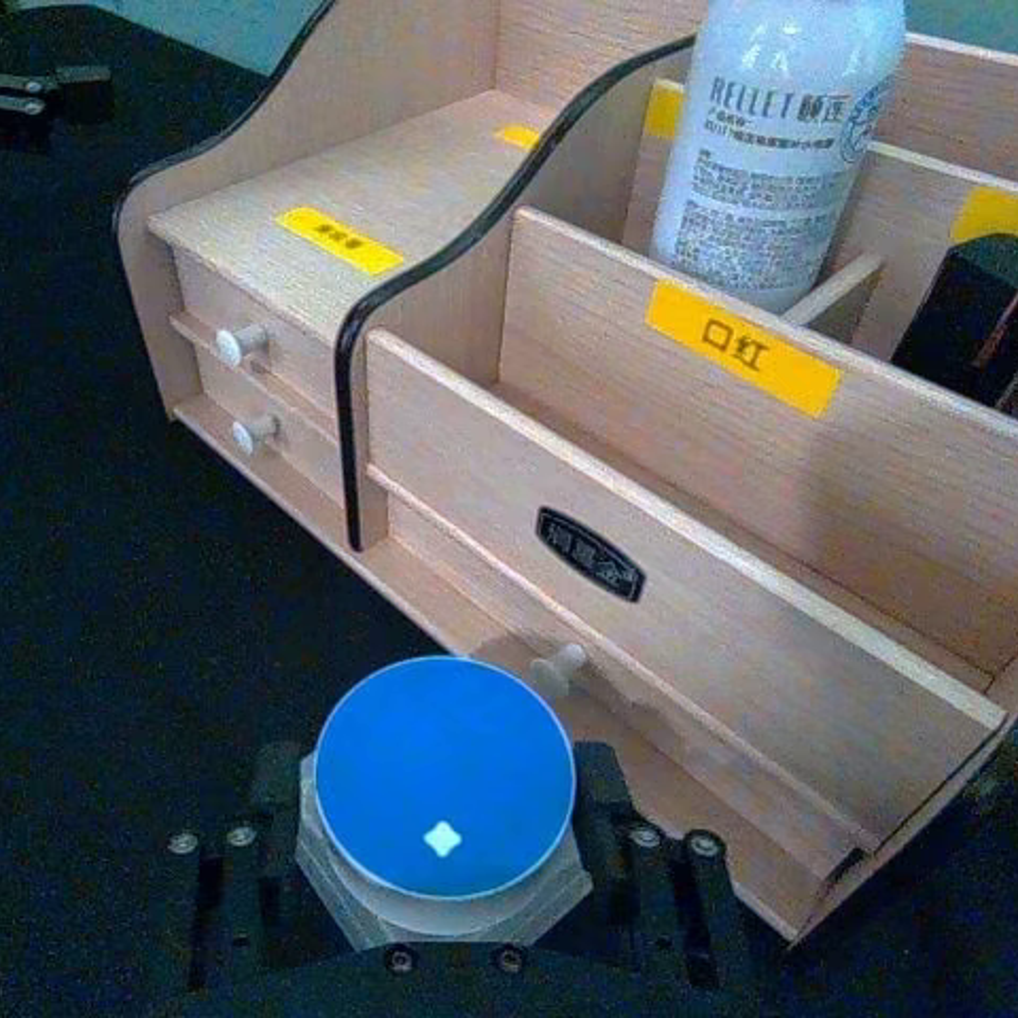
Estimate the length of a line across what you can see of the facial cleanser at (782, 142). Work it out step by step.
Real span: about 4.3 cm
Edges: (679, 117), (862, 163)
Span in pixels = sqrt((862 - 679)^2 + (163 - 117)^2) = 189 px
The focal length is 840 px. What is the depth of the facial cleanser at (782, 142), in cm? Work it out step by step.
Distance from the camera = focal length * real span / span in pixels = 840 * 4.3 / 189 = 19.1 cm
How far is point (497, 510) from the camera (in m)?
0.21
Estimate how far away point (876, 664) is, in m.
0.15
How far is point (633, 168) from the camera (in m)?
0.27
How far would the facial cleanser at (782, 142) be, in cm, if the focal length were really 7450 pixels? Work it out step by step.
Distance from the camera = focal length * real span / span in pixels = 7450 * 4.3 / 189 = 169.5 cm
